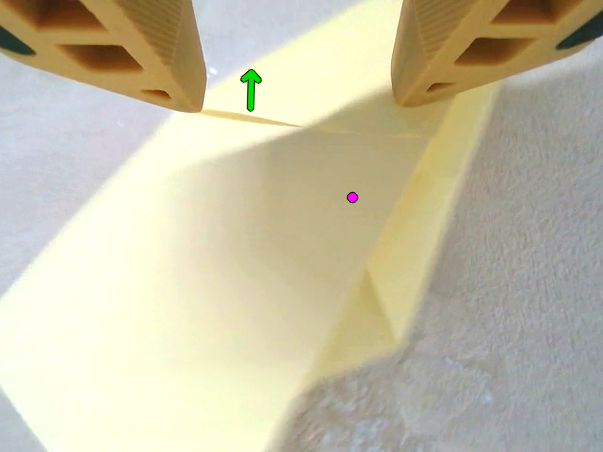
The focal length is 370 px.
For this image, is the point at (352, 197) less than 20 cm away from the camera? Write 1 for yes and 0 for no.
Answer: 1
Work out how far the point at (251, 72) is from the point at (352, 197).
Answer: About 6.4 cm.
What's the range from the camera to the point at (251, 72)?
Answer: About 13.0 cm.
